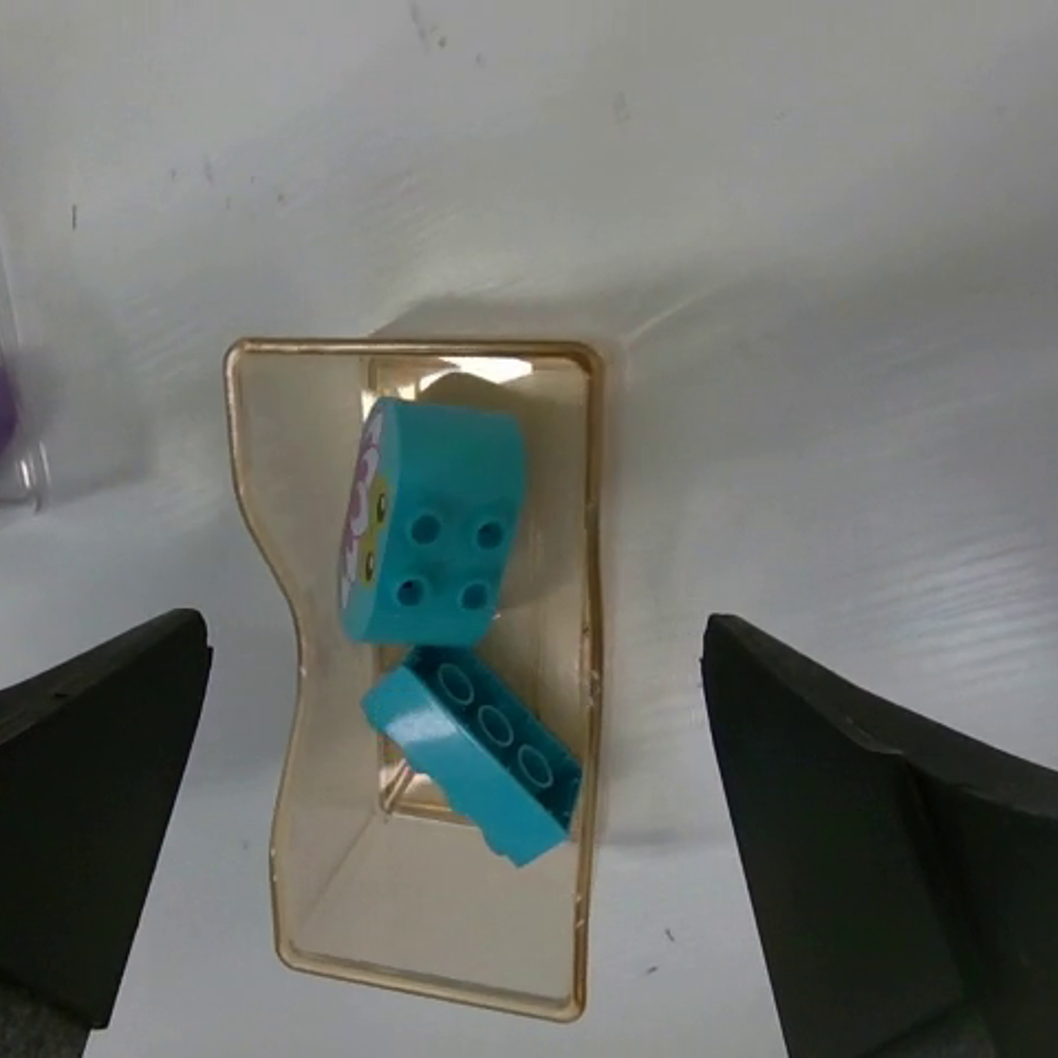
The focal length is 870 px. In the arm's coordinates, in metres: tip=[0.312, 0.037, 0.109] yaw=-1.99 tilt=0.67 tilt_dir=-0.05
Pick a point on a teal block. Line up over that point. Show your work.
Teal block: pixel (461, 728)
Going straight down, the gripper lands at: (562, 509)
Error right in the picture ≈ -0.018 m
Error up in the picture ≈ -0.052 m
Picture right, in the arm's axes = (cos(yaw), sin(yaw)) = (cos(-1.99), sin(-1.99)) = (-0.407, -0.913)
Picture up, in the arm's axes = (-sin(yaw), cos(yaw)) = (0.913, -0.407)
Move = error right × picture right + error up × picture up = -0.018 × (-0.407, -0.913) + (-0.052) × (0.913, -0.407) = (-0.040, 0.038) m
New position = tip + move = (0.312, 0.037) + (-0.040, 0.038) = (0.272, 0.075) m
Distance to move = √((-0.040)² + 0.038²) = 0.055 m
Lined up before moving (within 0.02 m)? 0.055 ≥ 0.02, so no
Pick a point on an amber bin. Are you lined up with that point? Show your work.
Amber bin: pixel (389, 891)
Going straight down, the gripper lands at: (562, 509)
Error right in the picture ≈ -0.042 m
Error up in the picture ≈ -0.108 m
Picture right, in the arm's axes = (cos(yaw), sin(yaw)) = (cos(-1.99), sin(-1.99)) = (-0.407, -0.913)
Picture up, in the arm's axes = (-sin(yaw), cos(yaw)) = (0.913, -0.407)
Move = error right × picture right + error up × picture up = -0.042 × (-0.407, -0.913) + (-0.108) × (0.913, -0.407) = (-0.082, 0.082) m
New position = tip + move = (0.312, 0.037) + (-0.082, 0.082) = (0.230, 0.119) m
Distance to move = √((-0.082)² + 0.082²) = 0.116 m
Lined up (within 0.02 m)? 0.116 ≥ 0.02, so no
